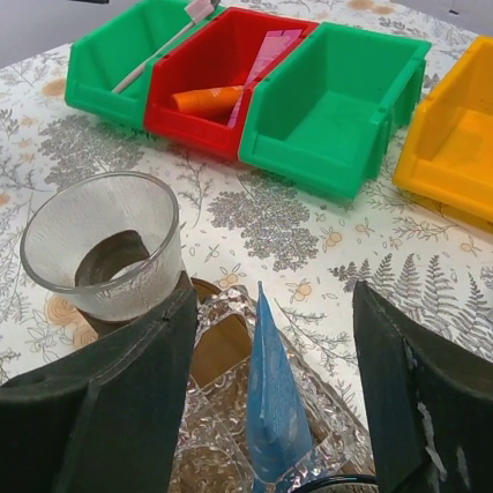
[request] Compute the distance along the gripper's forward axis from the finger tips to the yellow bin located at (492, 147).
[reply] 10.9 in ahead.
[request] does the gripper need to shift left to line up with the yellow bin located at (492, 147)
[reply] No.
